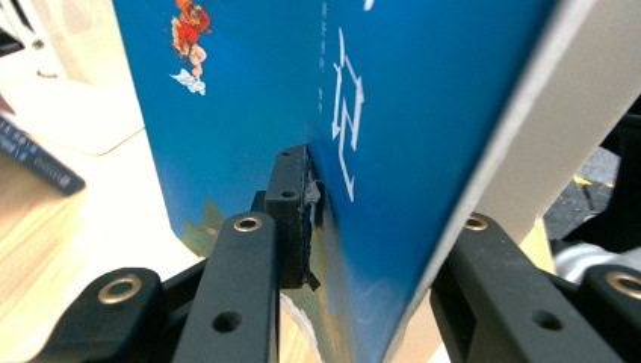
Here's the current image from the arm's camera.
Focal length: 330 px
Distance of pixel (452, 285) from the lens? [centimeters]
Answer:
7.0 cm
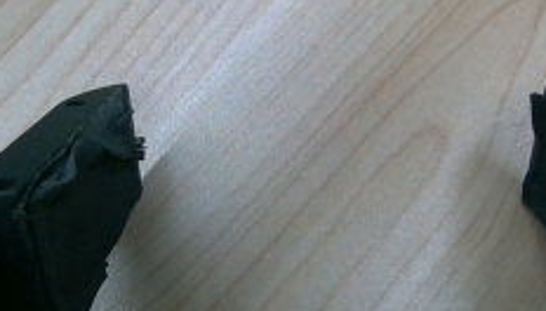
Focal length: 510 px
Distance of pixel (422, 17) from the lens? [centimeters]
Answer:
11.4 cm
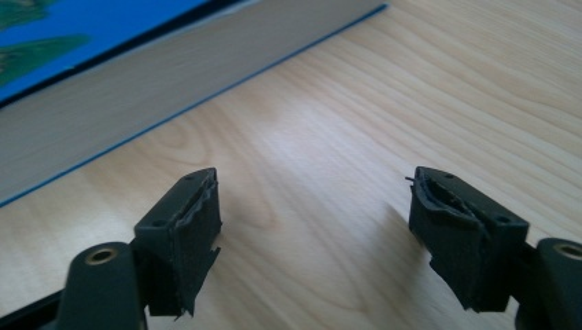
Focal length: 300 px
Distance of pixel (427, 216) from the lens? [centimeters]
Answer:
8.1 cm
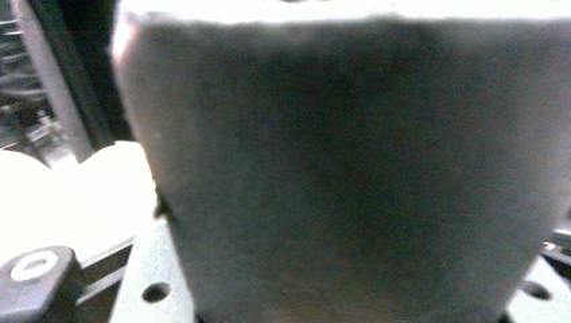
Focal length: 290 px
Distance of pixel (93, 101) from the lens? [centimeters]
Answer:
129.7 cm
